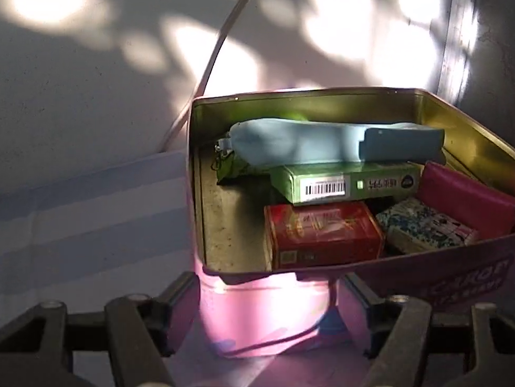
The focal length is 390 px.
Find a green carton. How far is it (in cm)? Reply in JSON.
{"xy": [305, 184], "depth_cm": 31.7}
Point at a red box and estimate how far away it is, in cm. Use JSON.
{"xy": [337, 232], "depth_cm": 28.8}
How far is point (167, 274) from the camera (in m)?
0.287
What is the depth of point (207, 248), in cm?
31.4
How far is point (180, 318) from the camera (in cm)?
11.1
